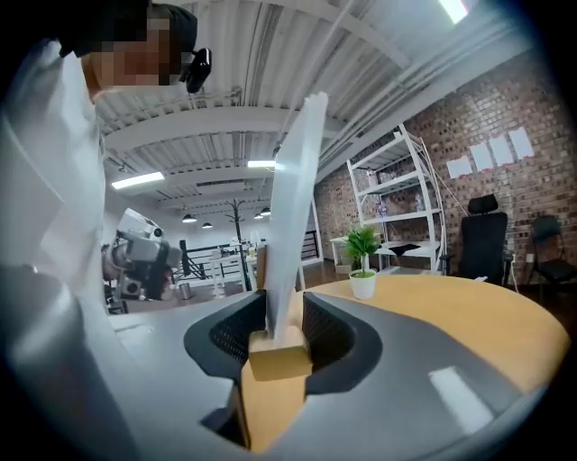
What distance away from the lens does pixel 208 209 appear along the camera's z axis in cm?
472.8

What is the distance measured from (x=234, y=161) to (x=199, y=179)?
43.93 inches

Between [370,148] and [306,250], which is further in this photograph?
[306,250]

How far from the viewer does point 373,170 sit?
6.905 feet

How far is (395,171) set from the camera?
1787 mm

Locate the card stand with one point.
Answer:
(289, 235)

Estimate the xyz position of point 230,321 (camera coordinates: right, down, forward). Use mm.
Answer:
(-33, 57, 66)

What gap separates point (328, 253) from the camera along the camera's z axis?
3.98 meters

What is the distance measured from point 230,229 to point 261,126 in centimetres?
398.5

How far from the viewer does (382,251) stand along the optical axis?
5.275ft

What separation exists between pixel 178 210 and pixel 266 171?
3.77 meters

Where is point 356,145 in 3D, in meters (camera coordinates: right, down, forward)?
(1.466, -1.690, 2.422)

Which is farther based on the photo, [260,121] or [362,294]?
[260,121]

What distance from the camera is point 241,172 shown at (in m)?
3.58

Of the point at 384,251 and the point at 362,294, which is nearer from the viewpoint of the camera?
the point at 362,294

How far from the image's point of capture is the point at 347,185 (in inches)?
115.63

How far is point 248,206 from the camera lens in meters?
4.94

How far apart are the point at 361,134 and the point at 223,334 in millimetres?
3242
